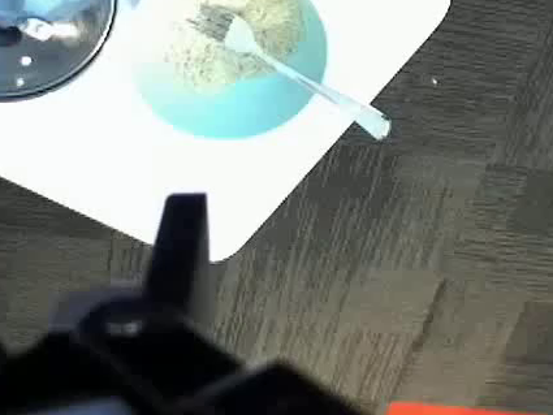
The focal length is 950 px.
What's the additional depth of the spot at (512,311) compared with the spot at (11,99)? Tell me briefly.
Roughly 1.17 meters farther from the camera.
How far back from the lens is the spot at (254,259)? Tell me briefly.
About 1.70 meters from the camera.
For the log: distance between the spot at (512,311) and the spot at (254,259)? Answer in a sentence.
It's about 0.50 meters.
